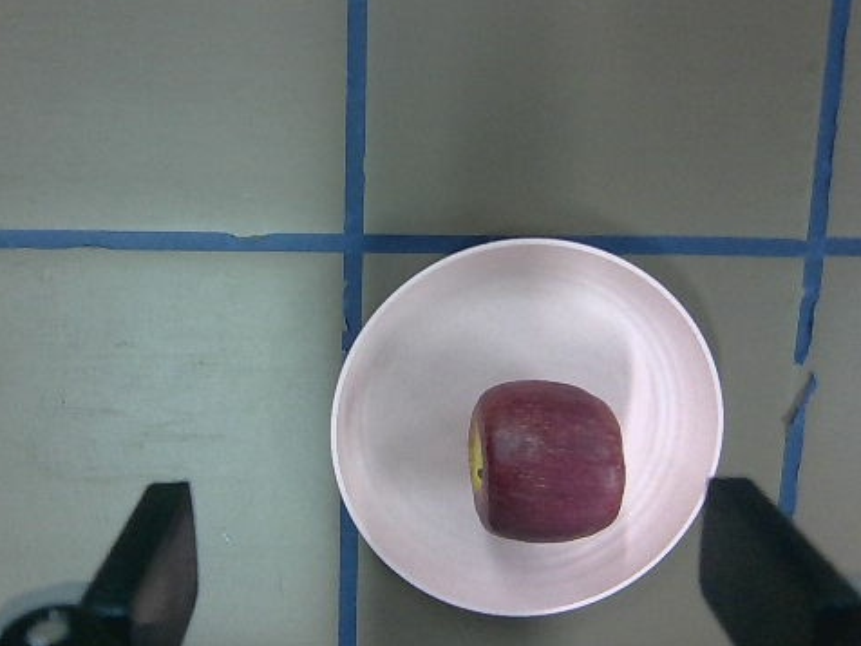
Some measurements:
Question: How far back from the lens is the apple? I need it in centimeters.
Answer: 37.3

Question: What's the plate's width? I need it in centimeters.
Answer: 19.8

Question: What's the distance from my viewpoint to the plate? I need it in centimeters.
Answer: 43.9

